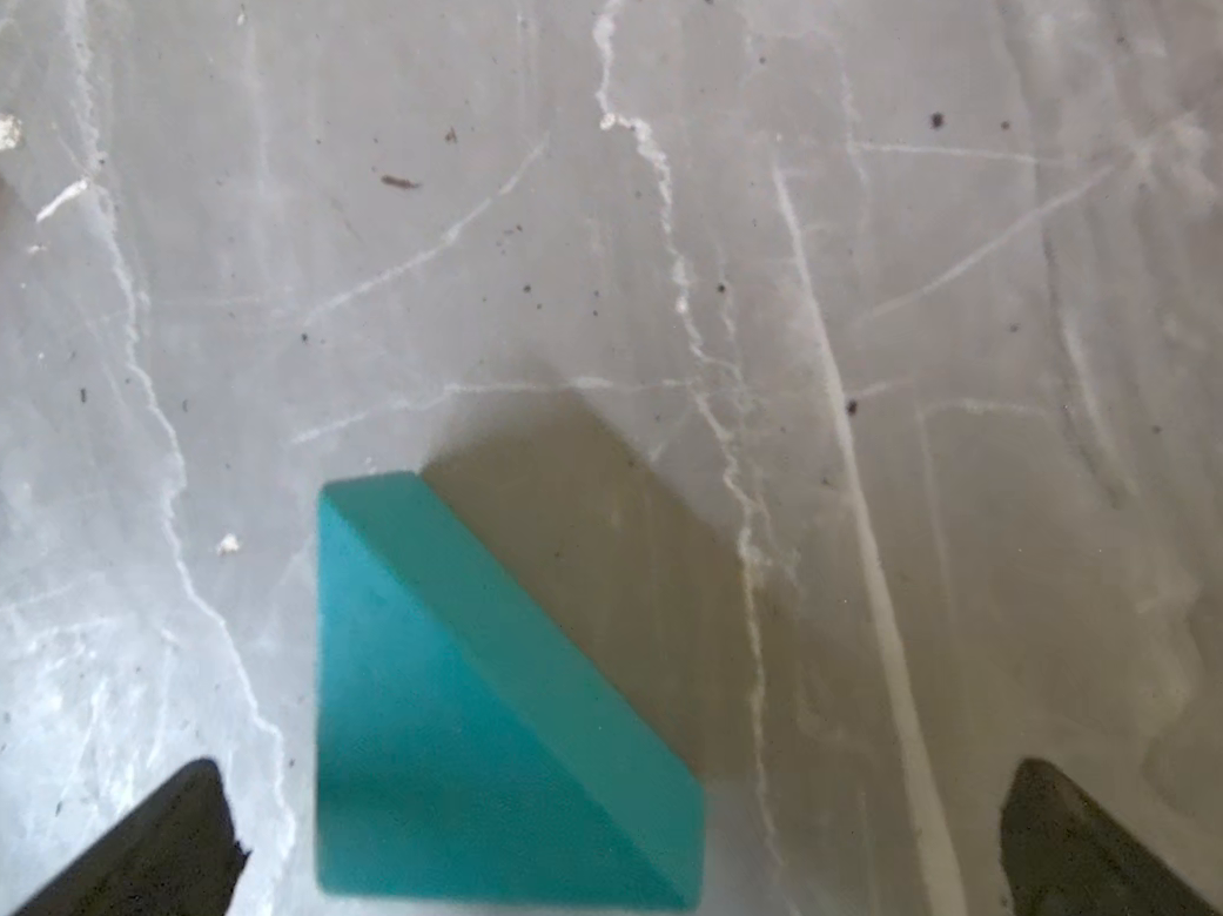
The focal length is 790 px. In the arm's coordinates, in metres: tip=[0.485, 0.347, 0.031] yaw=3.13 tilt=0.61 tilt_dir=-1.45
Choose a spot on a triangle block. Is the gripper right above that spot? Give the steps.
Triangle block: pixel (499, 787)
Where the gripper would land: (585, 800)
Offset right in the picture: about -0.009 m
Offset up in the picture: about 0.002 m
Picture right, in the arm's axes = (cos(yaw), sin(yaw)) = (cos(3.13), sin(3.13)) = (-1.000, 0.012)
Picture up, in the arm's axes = (-sin(yaw), cos(yaw)) = (-0.012, -1.000)
Move = offset right * picture right + offset up * picture up = -0.009 * (-1.000, 0.012) + 0.002 * (-0.012, -1.000) = (0.009, -0.002) m
Target = tip + move = (0.485, 0.347) + (0.009, -0.002) = (0.494, 0.345) m
Distance to move = sqrt(0.009^2 + (-0.002)^2) = 0.009 m
Lined up (within 0.02 m)? 0.009 < 0.02, so yes
